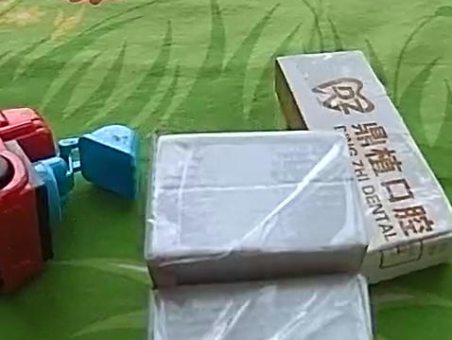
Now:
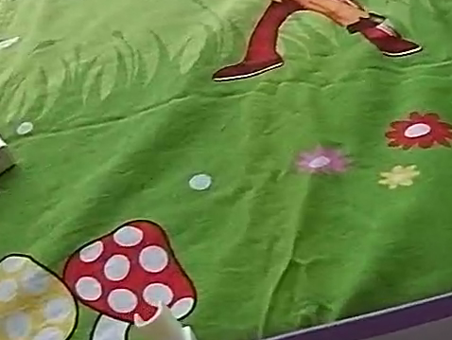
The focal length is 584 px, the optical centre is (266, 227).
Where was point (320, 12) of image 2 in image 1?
out of view
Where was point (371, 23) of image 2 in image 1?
out of view
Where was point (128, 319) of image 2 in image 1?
out of view
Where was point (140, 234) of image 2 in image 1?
out of view
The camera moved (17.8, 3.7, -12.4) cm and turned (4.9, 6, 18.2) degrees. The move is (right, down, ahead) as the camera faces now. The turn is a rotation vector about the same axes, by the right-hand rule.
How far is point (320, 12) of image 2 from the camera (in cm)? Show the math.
Same point in image 1: out of view, so can't triangulate
Depth ≈ 35.3 cm
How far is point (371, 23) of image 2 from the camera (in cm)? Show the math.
Same point in image 1: out of view, so can't triangulate
Depth ≈ 33.7 cm
